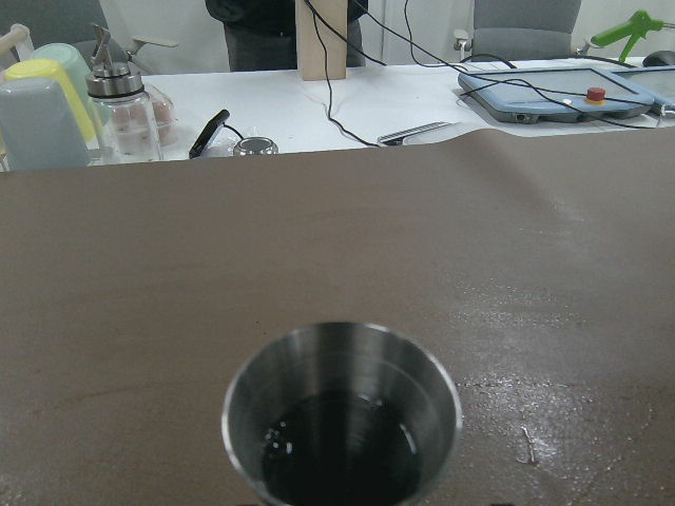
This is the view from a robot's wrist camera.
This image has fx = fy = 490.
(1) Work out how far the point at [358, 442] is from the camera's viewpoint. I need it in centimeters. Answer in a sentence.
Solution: The point at [358, 442] sits 12.3 cm from the camera.
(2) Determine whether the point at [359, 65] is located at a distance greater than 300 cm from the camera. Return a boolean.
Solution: False
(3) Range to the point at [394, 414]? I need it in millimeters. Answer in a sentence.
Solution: From the viewpoint of this photo, the point at [394, 414] is 118 mm away.
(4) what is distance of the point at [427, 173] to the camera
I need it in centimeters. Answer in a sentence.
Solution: The camera is separated from the point at [427, 173] by 44.8 cm.
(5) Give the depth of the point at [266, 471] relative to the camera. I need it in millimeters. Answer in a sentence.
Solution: The point at [266, 471] appears at a camera distance of 109 mm.
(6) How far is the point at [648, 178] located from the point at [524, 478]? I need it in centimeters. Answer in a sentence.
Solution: A straight line from the point at [648, 178] to the point at [524, 478] would be 35.2 cm long.
